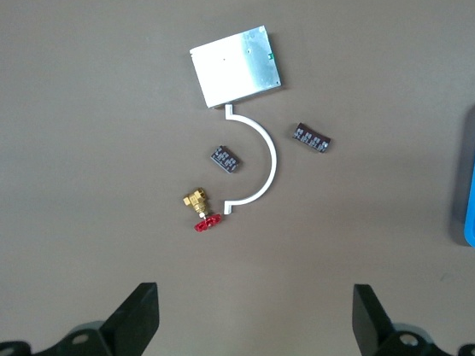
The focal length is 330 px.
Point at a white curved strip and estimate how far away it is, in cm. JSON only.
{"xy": [231, 117], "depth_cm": 57.3}
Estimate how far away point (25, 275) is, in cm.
67.6
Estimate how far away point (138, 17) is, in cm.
57.4
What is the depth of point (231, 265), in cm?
64.9
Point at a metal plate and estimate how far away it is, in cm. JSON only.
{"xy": [236, 68], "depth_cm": 54.5}
